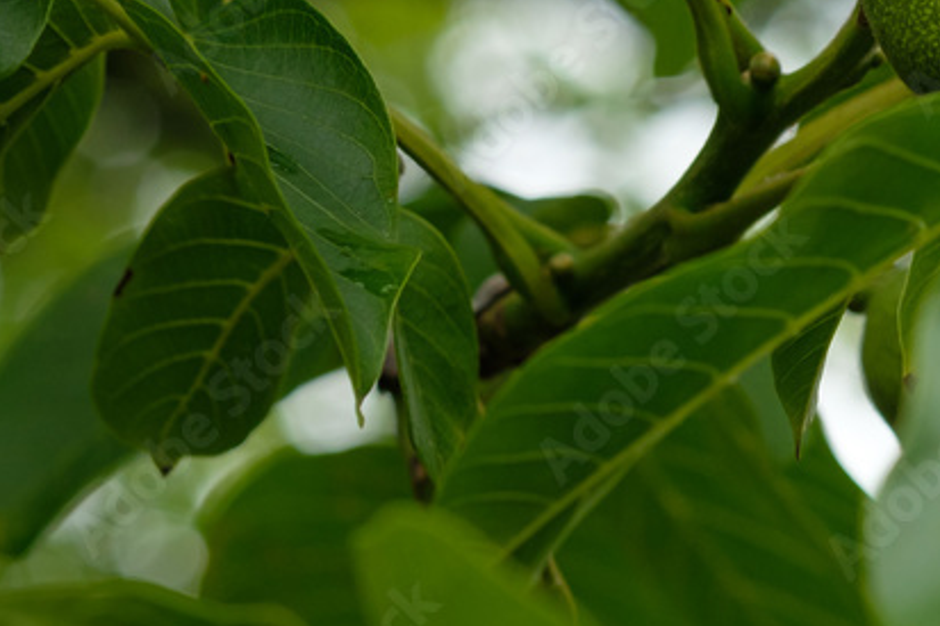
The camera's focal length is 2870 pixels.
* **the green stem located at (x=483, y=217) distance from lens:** 48.6 cm
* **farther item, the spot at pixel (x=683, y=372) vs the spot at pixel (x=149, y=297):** the spot at pixel (x=149, y=297)
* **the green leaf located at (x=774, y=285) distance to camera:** 38.3 cm
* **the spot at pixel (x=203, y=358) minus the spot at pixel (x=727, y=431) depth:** 7.7 cm
